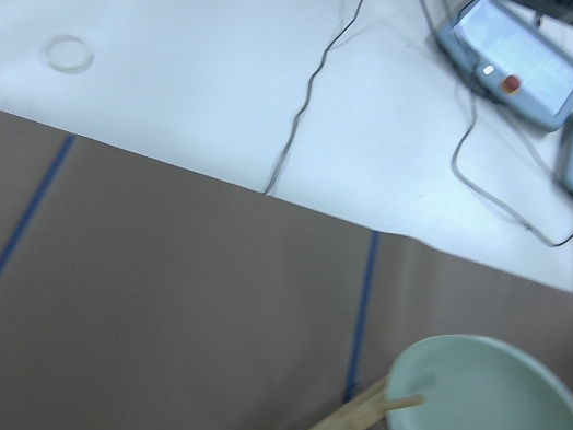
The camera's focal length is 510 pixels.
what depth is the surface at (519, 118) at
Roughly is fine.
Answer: 96 centimetres
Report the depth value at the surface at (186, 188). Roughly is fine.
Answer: 62 centimetres
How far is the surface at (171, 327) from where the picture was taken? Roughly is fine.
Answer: 55 centimetres
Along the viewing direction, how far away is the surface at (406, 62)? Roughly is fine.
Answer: 94 centimetres
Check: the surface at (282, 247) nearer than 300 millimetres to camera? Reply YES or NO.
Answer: NO
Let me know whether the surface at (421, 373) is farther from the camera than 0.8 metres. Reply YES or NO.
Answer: NO
